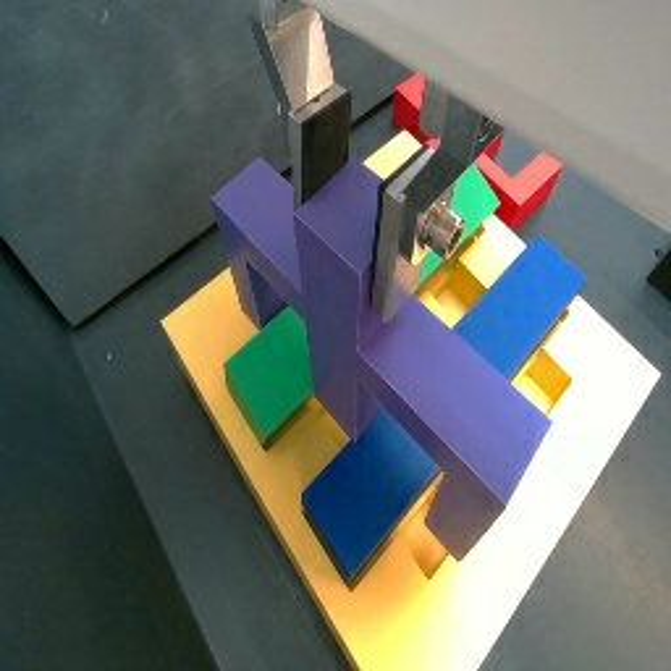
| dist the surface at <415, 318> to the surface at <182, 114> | 271 mm |
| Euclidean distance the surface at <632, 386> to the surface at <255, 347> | 232 mm |
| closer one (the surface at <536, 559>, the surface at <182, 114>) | the surface at <536, 559> |
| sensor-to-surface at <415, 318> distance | 159 mm |
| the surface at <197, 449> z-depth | 288 mm |
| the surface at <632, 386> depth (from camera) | 253 mm |
